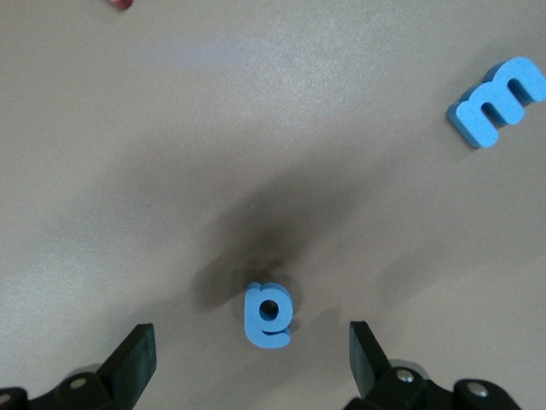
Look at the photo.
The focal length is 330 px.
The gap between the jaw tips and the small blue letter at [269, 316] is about 0.015 metres.
